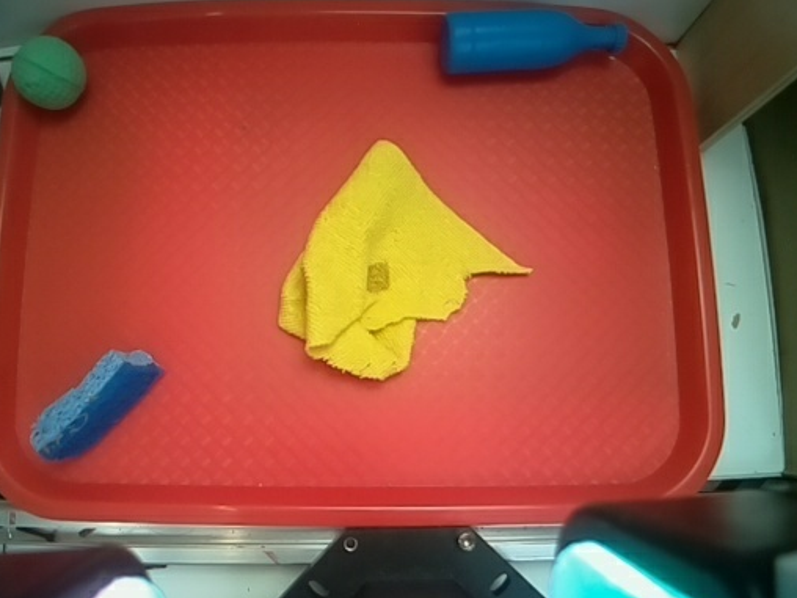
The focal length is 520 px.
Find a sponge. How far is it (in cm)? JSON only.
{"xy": [94, 405], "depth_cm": 26.9}
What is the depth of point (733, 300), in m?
0.32
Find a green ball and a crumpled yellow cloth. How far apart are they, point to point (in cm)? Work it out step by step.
Green ball: pixel (49, 71), depth ≈ 28.6 cm
Crumpled yellow cloth: pixel (382, 262), depth ≈ 30.3 cm
Offset across the image ≈ 22.6 cm
Depth offset = 30.3 − 28.6 = 1.7 cm
Distance = √(offset across the image² + depth offset²) = √(22.6² + 1.7²) = 22.7 cm
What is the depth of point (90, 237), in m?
0.31
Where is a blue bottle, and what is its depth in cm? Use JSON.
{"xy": [524, 41], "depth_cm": 29.2}
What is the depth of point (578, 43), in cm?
29.6
